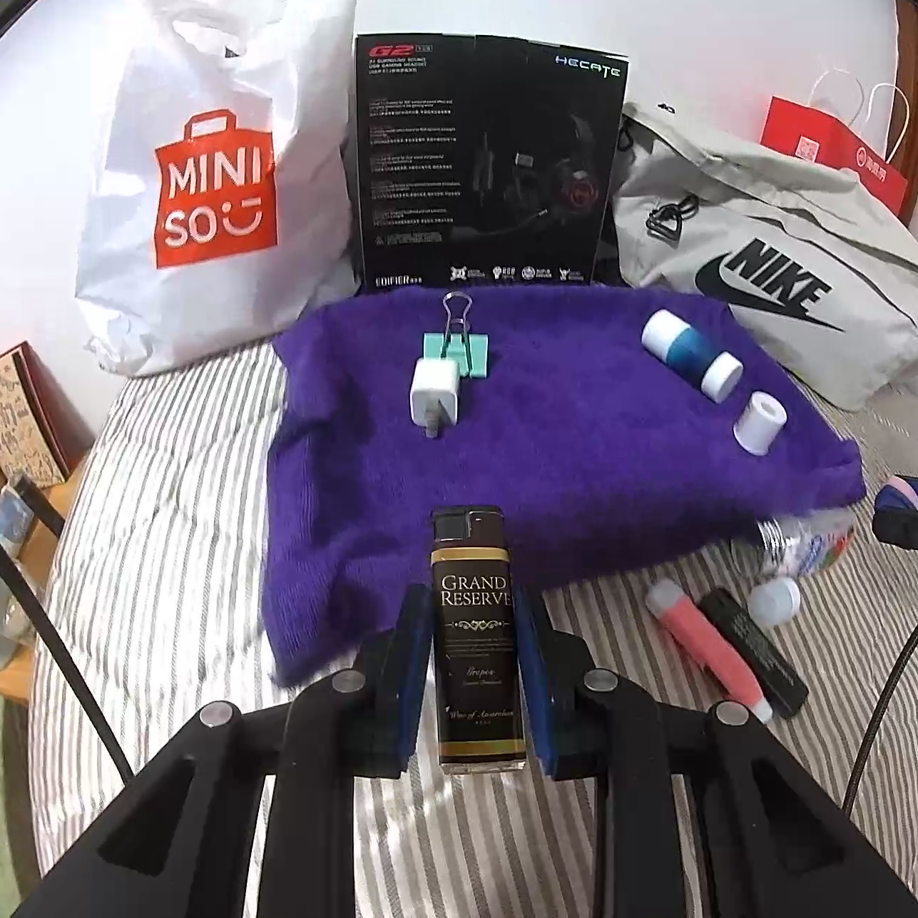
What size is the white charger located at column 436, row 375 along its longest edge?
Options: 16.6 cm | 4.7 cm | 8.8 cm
4.7 cm
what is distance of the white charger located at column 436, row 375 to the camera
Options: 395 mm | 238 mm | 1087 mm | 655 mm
238 mm
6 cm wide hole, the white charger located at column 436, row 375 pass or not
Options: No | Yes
Yes
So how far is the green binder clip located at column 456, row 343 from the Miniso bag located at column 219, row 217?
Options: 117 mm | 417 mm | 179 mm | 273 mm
179 mm
